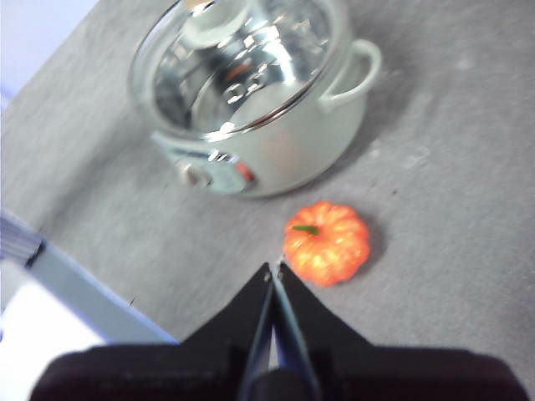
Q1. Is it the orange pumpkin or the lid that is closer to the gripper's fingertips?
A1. orange pumpkin

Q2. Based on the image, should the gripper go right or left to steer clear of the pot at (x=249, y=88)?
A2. right

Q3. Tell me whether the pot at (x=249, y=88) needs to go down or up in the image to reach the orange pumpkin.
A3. down

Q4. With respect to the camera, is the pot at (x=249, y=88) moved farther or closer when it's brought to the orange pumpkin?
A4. closer

